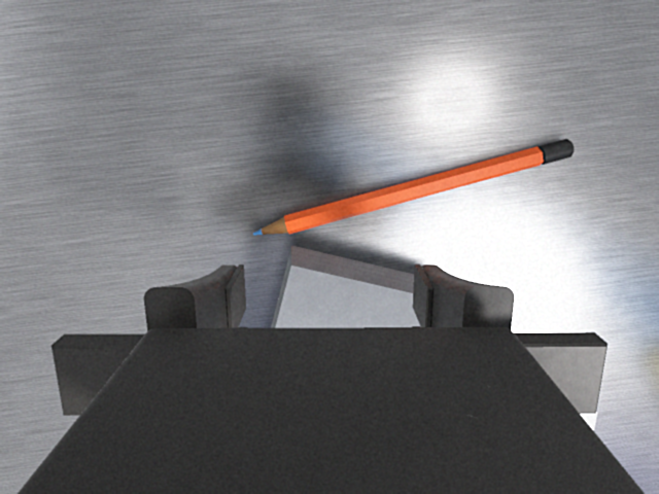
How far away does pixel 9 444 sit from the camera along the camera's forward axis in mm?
205

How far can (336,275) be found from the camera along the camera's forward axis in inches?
6.63

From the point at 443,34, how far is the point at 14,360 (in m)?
0.204

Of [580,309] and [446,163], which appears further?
[580,309]

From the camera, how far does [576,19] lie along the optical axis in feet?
0.568

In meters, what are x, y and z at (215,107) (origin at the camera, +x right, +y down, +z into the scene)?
(-0.040, -0.049, 0.173)

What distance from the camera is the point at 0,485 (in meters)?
0.210

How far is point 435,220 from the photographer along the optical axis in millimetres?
190

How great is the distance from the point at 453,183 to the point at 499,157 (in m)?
0.020

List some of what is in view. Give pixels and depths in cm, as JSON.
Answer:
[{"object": "pencil", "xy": [421, 187], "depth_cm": 17.9}]

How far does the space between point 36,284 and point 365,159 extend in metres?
0.133

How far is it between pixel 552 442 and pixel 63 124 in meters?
0.176

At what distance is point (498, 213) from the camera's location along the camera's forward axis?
19.1 centimetres

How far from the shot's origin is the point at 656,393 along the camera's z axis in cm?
21.9

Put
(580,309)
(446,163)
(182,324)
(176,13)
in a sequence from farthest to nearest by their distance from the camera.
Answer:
(580,309) → (446,163) → (176,13) → (182,324)

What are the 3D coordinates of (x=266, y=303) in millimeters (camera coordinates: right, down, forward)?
(-25, 22, 195)

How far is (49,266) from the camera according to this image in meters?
0.185

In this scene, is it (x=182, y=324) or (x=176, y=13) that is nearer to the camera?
(x=182, y=324)
